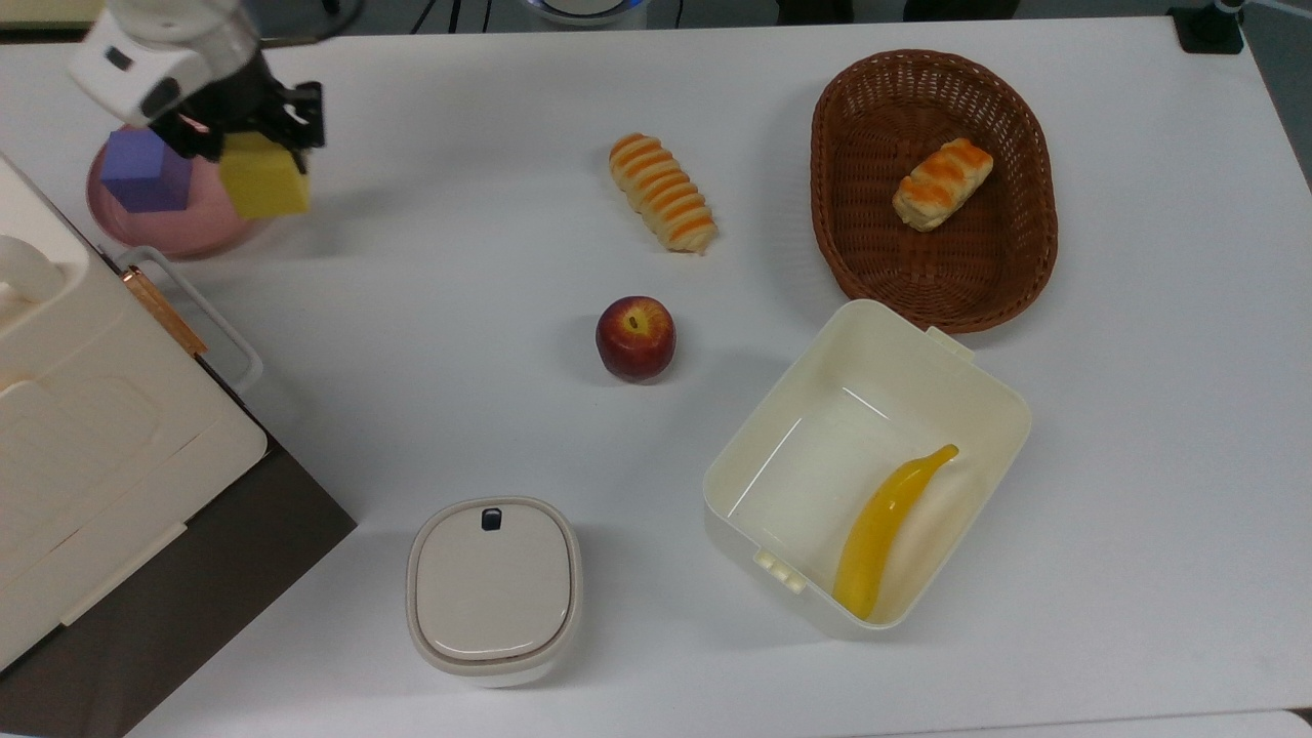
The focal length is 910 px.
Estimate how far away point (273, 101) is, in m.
0.74
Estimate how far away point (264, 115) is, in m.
0.75
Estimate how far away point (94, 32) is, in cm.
62.5
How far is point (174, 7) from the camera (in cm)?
59.4
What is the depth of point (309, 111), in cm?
75.4
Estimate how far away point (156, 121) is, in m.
0.74
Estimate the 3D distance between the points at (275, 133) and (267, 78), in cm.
6.1
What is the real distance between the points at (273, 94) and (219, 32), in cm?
10.6
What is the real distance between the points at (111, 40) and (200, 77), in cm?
5.7
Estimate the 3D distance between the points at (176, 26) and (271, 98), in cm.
13.1
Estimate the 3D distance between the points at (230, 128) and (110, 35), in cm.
14.0
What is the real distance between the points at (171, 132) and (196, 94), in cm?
9.4
